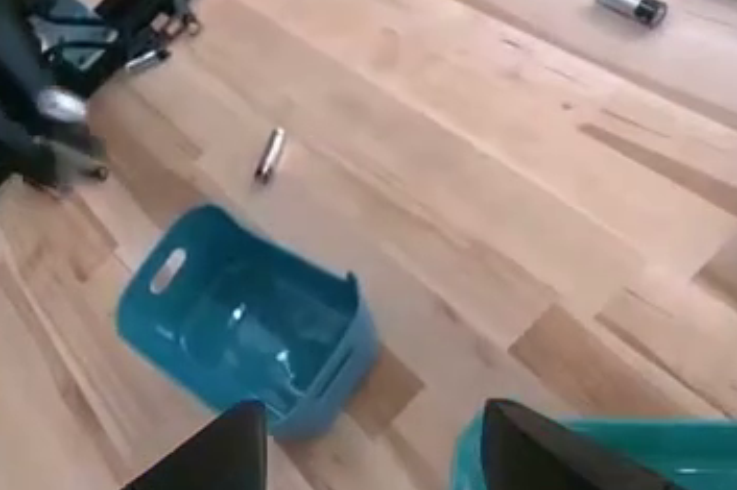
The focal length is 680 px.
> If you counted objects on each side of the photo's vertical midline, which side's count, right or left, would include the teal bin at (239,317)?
Left.
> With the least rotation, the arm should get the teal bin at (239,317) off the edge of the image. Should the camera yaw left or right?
Right.
